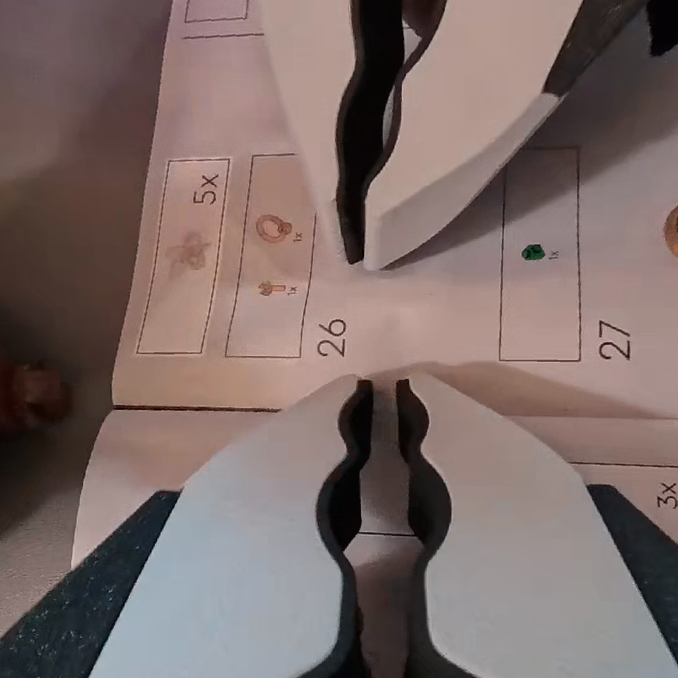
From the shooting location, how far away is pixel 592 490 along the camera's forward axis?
0.296 ft

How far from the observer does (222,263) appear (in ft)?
0.55

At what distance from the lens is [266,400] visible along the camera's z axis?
15.2 centimetres

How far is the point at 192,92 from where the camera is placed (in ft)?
0.61

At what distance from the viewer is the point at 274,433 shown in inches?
4.24

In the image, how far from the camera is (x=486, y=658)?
6.6cm

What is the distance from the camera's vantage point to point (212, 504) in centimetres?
9.3

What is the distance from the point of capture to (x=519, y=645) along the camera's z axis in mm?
67

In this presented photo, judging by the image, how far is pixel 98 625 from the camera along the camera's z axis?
0.241 feet
